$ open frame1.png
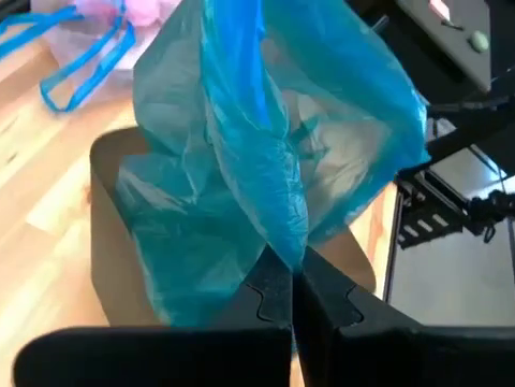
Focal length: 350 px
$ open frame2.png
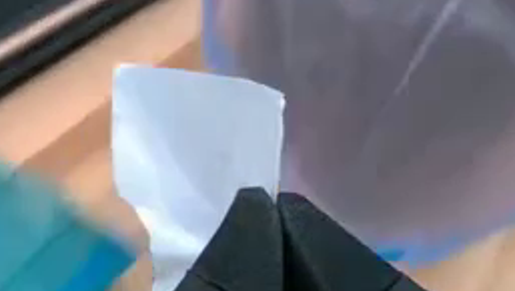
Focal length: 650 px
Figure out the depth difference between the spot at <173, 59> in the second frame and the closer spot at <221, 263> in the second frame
48 cm.

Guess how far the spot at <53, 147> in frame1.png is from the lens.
Estimated at 44 cm.

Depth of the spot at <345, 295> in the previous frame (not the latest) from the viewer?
7 cm.

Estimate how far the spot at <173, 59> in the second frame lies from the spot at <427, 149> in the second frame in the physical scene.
That's roughly 29 cm.

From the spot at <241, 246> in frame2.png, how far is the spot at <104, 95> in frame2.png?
That's roughly 45 cm.

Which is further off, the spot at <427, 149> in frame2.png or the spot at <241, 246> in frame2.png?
Probably the spot at <427, 149> in frame2.png.

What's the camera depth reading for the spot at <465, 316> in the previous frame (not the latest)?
The camera is 207 cm from the spot at <465, 316> in the previous frame (not the latest).

